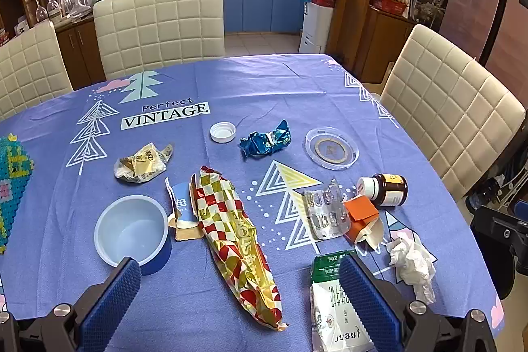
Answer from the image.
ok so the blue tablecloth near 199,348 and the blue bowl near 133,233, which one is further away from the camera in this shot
the blue bowl
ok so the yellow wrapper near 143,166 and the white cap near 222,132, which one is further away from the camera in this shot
the white cap
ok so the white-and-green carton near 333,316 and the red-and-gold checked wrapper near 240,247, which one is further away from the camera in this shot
the red-and-gold checked wrapper
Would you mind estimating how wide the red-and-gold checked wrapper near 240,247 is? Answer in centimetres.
5.3 centimetres
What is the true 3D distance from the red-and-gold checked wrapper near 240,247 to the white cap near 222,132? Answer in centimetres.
20.0 centimetres
